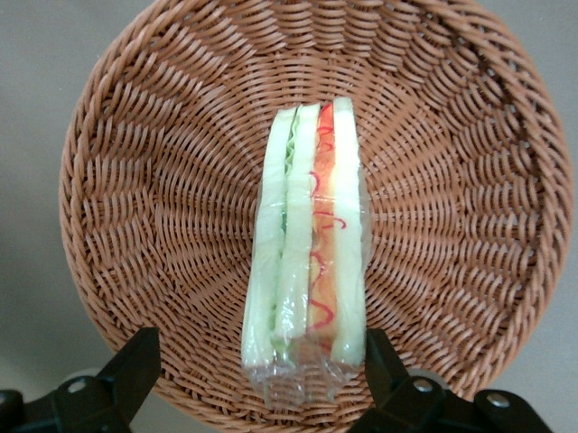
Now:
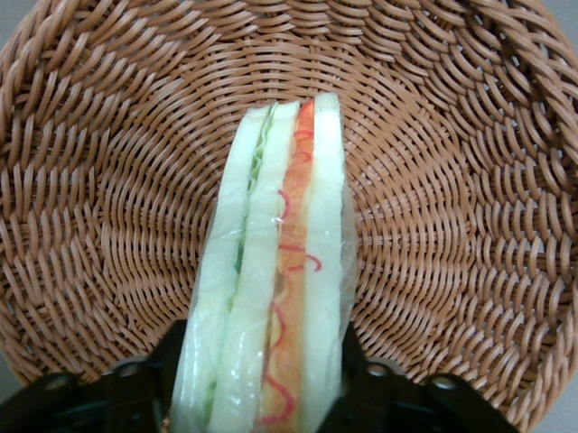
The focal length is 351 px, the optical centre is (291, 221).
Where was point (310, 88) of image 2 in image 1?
[328, 93]
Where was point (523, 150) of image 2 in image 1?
[499, 142]
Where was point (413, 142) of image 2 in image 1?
[412, 137]
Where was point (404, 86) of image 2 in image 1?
[405, 90]
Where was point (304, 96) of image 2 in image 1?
[324, 100]
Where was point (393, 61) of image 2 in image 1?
[396, 71]
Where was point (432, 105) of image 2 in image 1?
[428, 107]
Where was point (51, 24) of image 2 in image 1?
[134, 47]
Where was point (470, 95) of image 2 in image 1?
[457, 98]
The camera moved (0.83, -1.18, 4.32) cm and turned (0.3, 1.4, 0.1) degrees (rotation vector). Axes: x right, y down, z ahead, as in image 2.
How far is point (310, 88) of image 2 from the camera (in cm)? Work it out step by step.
Match in image 1: (328, 93)
Lens distortion: small
Corrected for the turn = (328, 93) rotated by (-0.3, -1.4, -0.1) degrees = (319, 95)
Disparity in x = 319 - 310 = 9 px, too small to triangulate
Depth ~ 18.4 cm
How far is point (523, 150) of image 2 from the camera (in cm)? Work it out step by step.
Match in image 1: (499, 142)
Lens distortion: small
Corrected for the turn = (499, 142) rotated by (-0.3, -1.4, -0.1) degrees = (487, 145)
Disparity in x = 487 - 523 = -36 px
Pixels from centre = 487 - 291 = 196 px
Depth = (focal length * move right - pixels from centre * move ahead) / disparity = (351 * 0.83 - 196 * 4.32) / (-36) = (291.33 - 846.72) / (-36) = -555.39 / (-36) = 15.4 cm
